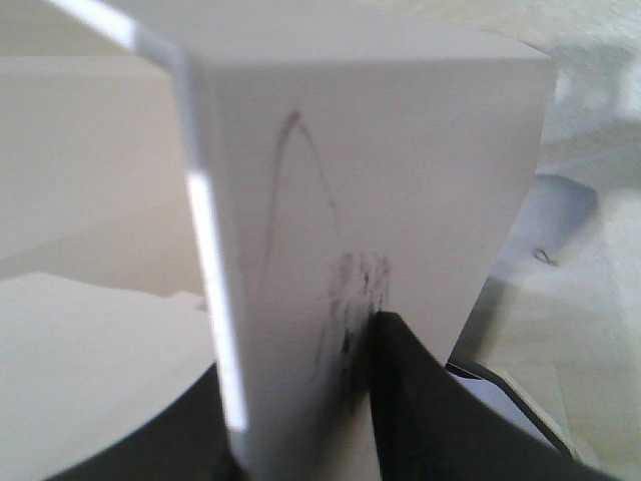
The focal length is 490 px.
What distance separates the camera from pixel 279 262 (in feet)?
0.274

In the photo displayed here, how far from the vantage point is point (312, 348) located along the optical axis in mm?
95

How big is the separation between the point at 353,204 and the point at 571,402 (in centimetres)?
79.9

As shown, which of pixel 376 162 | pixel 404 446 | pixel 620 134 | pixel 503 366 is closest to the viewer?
pixel 404 446

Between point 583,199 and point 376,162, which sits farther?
point 583,199

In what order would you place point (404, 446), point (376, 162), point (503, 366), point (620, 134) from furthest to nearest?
point (503, 366), point (620, 134), point (376, 162), point (404, 446)

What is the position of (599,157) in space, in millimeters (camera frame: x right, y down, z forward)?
(358, -86, 649)

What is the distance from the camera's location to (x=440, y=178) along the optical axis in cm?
14.4

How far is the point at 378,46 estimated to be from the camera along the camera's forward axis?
0.115 m

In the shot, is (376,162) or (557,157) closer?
(376,162)

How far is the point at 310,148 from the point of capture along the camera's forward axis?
0.086 metres

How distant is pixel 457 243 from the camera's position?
0.170 metres

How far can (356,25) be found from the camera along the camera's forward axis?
0.432ft

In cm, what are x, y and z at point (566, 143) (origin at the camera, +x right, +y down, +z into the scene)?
(32.2, -10.6, 66.1)

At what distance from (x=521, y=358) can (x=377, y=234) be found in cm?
76.3

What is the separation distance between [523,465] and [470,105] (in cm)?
11.9

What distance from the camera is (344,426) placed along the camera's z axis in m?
0.102

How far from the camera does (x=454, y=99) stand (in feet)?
0.467

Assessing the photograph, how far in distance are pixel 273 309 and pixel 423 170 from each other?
0.065 m

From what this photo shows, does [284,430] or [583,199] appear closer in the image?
[284,430]

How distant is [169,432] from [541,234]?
0.730 meters

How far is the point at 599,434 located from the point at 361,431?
0.805 metres

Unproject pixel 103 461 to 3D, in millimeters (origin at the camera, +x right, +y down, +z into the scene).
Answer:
(-27, 29, 62)
